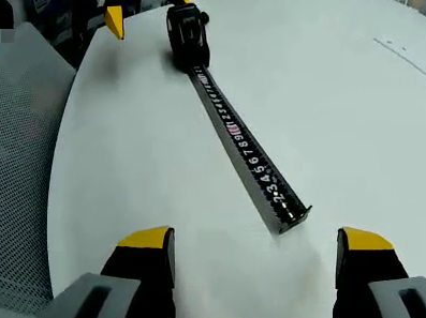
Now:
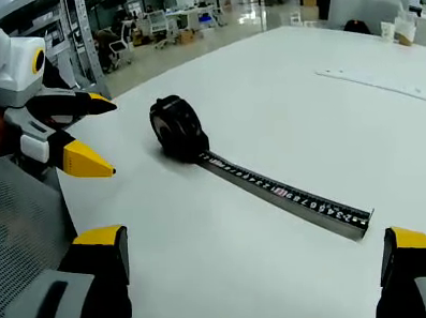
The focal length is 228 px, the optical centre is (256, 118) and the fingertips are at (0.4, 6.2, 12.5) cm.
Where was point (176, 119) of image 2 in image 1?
[180, 22]
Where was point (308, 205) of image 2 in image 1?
[248, 157]
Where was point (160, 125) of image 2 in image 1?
[170, 28]
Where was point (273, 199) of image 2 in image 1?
[221, 133]
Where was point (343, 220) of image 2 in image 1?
[271, 197]
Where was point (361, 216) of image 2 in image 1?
[293, 207]
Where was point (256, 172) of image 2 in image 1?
[229, 102]
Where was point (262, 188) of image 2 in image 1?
[220, 118]
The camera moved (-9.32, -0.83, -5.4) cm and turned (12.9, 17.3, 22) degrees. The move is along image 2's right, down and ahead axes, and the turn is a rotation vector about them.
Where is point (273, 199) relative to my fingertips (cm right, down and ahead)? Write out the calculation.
Match in image 1: (221, 133)
Lens distortion: small
With the camera's turn undone = (221, 133) rotated by (-12.9, -17.3, -22) degrees = (163, 218)
Parallax in x = 163 - 273 = -110 px
Pixels from centre = 163 - 256 = -93 px
Depth = (focal length * move right - pixels from centre * move ahead) / parallax = (228 * (-9.32) - (-93) * (-5.4)) / (-110) = (-2124.96 - 502.2) / (-110) = -2627.16 / (-110) = 23.9 cm
Right of the camera: about 1.8 cm
Down from the camera: about 8.9 cm
From the fingertips = (right, down, depth) - fingertips = (1.8, 8.9, 23.9) - (0.4, 6.2, 12.5) = (1.4, 2.7, 11.4) cm
Is that point where the fingertips would close? no
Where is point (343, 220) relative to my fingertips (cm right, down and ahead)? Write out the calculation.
Match in image 1: (271, 197)
Lens distortion: too large to triangulate
Depth by eye: about 19.6 cm
Right of the camera: about 8.6 cm
Down from the camera: about 10.0 cm
From the fingertips = (right, down, depth) - fingertips = (8.6, 10.0, 19.6) - (0.4, 6.2, 12.5) = (8.2, 3.8, 7.1) cm
Is that point where the fingertips would close? no
